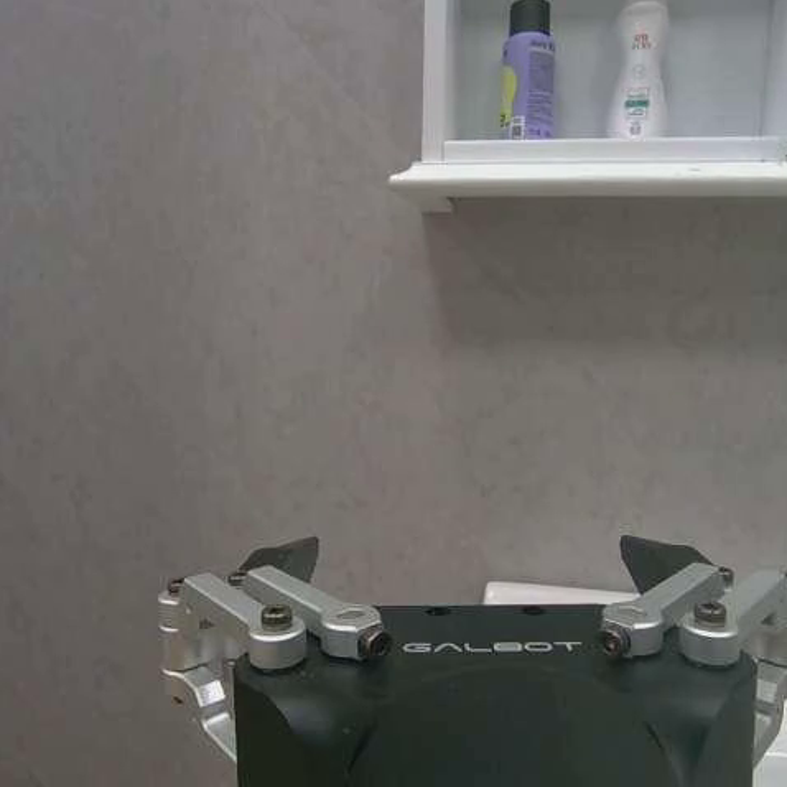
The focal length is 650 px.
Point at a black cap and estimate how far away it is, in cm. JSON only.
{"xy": [539, 20], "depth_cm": 52.9}
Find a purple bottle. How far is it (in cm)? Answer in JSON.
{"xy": [527, 99], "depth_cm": 53.2}
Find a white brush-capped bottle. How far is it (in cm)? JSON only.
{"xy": [637, 116], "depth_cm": 53.4}
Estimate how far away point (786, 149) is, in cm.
46.9
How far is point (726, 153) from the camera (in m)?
0.48
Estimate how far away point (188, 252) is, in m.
0.68
